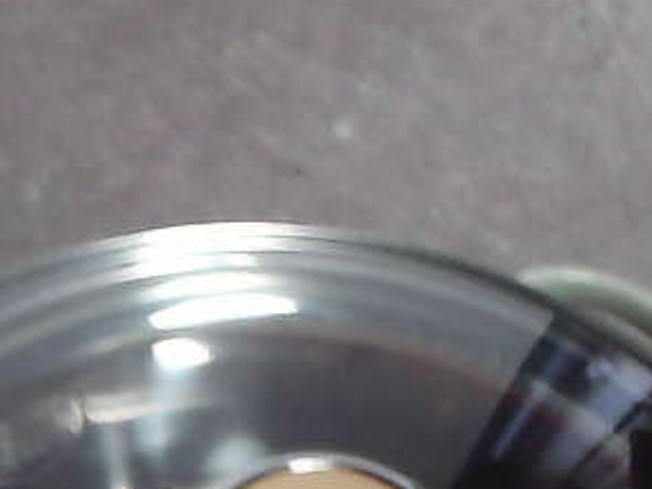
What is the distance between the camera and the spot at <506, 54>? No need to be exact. Its depth is about 22 inches.
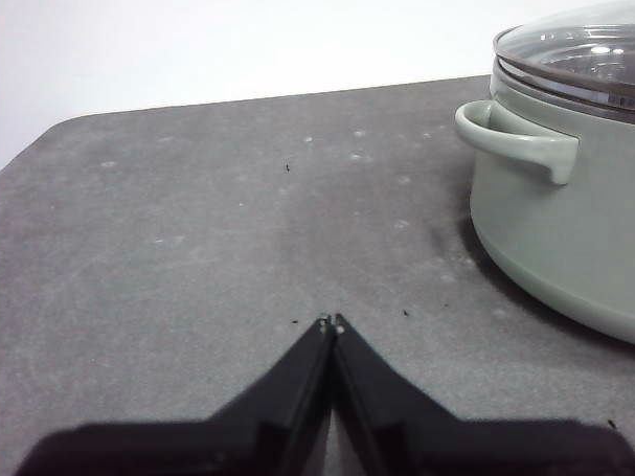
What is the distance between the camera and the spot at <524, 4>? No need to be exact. Its depth is about 28 inches.
